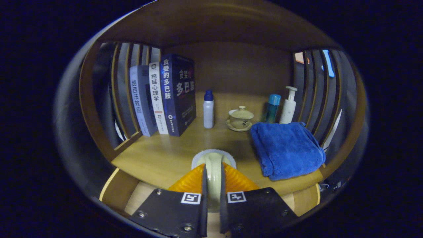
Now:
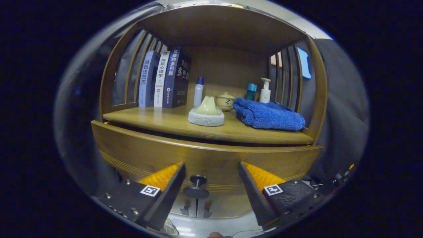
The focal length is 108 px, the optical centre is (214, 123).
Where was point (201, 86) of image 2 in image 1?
[210, 104]
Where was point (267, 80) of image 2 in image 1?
[292, 90]
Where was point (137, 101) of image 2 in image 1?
[140, 131]
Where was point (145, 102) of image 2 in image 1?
[148, 132]
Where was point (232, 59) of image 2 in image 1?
[247, 57]
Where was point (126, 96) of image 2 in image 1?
[124, 130]
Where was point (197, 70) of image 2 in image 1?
[204, 75]
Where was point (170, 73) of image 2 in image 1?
[166, 96]
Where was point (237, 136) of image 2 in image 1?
hidden
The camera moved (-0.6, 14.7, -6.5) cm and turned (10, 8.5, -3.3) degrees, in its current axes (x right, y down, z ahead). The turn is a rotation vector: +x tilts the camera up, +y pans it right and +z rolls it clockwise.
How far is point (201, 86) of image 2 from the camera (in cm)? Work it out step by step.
Match in image 1: (210, 104)
Lens distortion: too large to triangulate
Estimated depth ≈ 38.5 cm
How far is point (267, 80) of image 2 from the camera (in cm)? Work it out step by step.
Match in image 1: (292, 90)
Lens distortion: too large to triangulate
Estimated depth ≈ 38.0 cm
